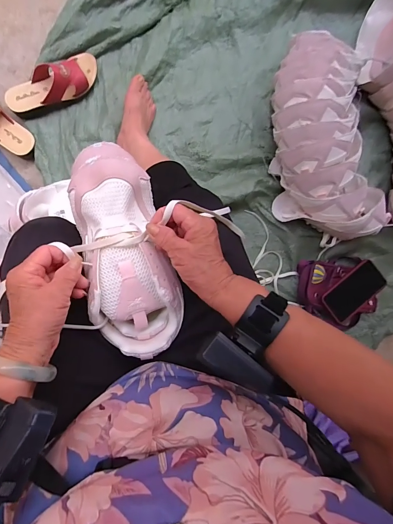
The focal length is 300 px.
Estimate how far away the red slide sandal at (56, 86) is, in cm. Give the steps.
Edges: (4, 96), (97, 71)
Real size: about 22.3 cm
Size in pixels = sqrt((97 - 4)^2 + (96 - 71)^2) = 96 px
Depth = focal length * real size / size in pixels = 300 * 22.3 / 96 = 69.7 cm
